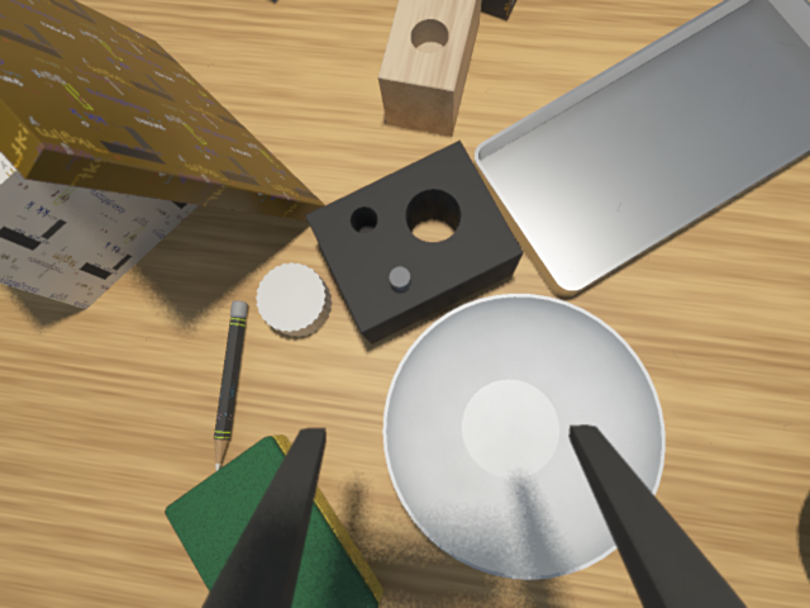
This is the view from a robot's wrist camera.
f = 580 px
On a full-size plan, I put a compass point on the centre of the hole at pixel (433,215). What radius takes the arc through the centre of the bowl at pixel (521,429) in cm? 10.8 centimeters
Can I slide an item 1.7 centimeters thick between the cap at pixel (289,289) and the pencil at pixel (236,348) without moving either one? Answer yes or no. no
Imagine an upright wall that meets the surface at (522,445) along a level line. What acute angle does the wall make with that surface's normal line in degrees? 0 degrees
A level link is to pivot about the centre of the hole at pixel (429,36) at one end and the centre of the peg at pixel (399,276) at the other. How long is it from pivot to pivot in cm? 12.6 centimeters
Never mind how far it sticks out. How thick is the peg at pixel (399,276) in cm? 0.9 centimeters
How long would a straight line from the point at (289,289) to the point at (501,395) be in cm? 12.3 centimeters
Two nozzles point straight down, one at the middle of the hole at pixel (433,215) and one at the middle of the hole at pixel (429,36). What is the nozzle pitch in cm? 9.3 centimeters
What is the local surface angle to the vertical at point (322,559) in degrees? 90 degrees
